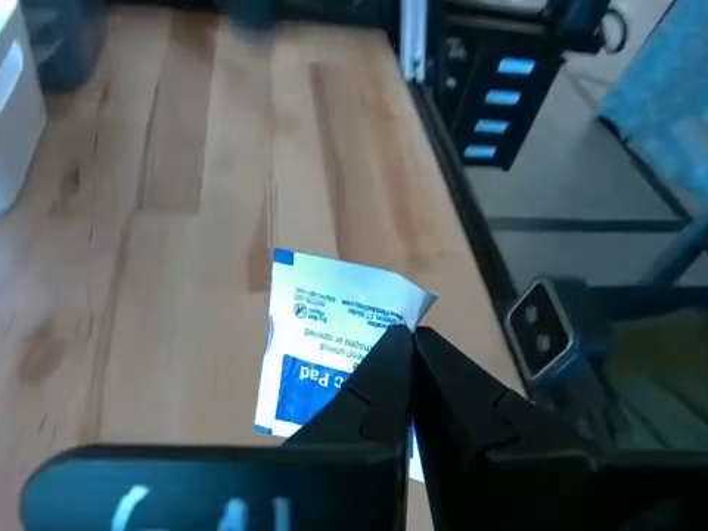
Distance, the point at [601, 239] to the point at [562, 255]? Use m. No need to be exact. Just the number.
=> 0.20
If you stretched a string from the point at [365, 195] straight to the point at [226, 239], how long would it be? Use m. No need to be exact. Just the number.
=> 0.11
Along the viewing direction, how far away is the point at [601, 239]? Use m. No need to be exact. Just the number.
=> 1.59
Camera-to-point at [683, 275] range? Use m. No need to be exact. Just the number.
=> 0.80
Guess how far the point at [226, 239] is from the lens. Use m. No need to be exact. Just the number.
=> 0.31
